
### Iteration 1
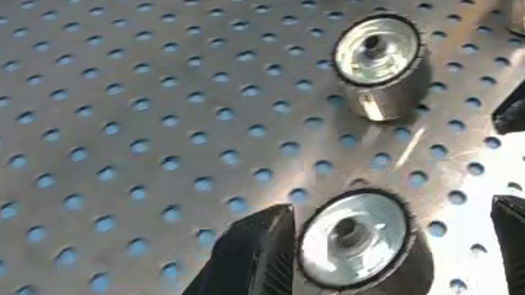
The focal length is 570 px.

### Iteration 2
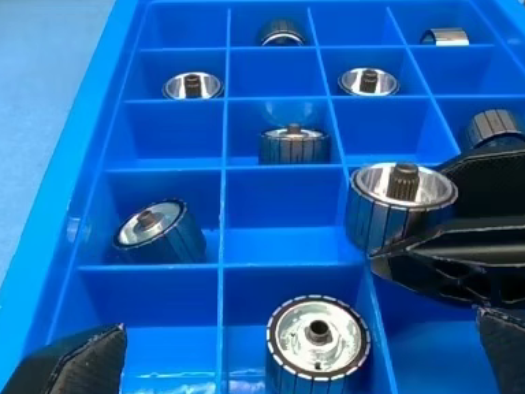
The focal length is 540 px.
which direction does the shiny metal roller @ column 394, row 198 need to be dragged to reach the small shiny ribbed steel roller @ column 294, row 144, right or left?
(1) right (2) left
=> (2) left
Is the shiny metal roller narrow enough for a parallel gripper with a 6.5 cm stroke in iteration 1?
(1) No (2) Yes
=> (2) Yes
